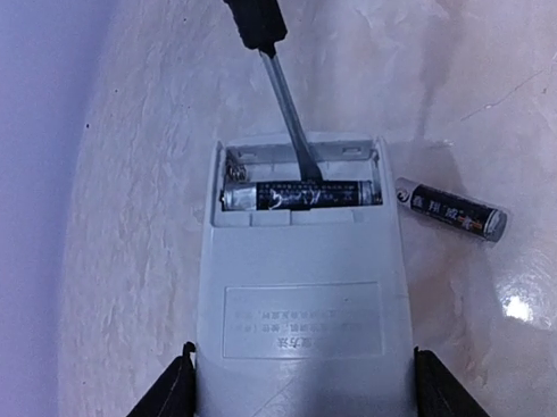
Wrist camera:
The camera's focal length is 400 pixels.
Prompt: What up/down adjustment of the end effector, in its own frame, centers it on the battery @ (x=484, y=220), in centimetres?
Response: Up 2.4 centimetres

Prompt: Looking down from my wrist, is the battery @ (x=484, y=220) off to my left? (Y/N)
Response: N

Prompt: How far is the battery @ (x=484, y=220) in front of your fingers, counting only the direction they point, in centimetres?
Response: Around 3.4 centimetres

